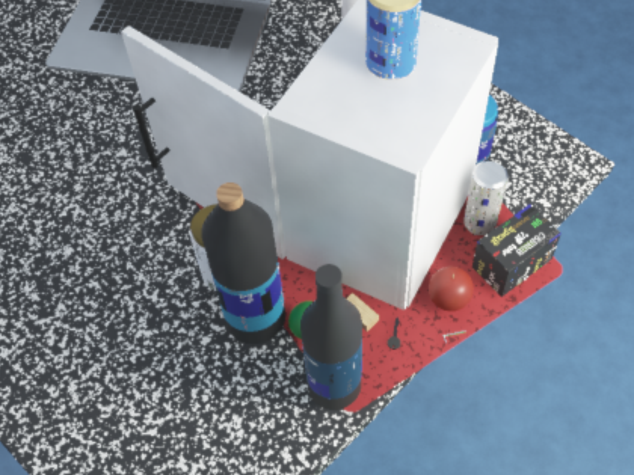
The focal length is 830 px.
1. Do you think the can seen at (485, 198) or the bottle seen at (245, 266) is closer to the camera?
The bottle
2. whats closer to the camera the spot at pixel (135, 38) or the spot at pixel (240, 38)
The spot at pixel (135, 38)
3. Estimate how far from the lens the spot at pixel (166, 41) is.
Approximately 5.2 feet
4. Does the spot at pixel (331, 409) sit beyond the 4.9 feet mark from the camera? (Y/N)
N
5. Check whether the distance from the camera to the spot at pixel (190, 436) exceeds 2 feet. (Y/N)
Y
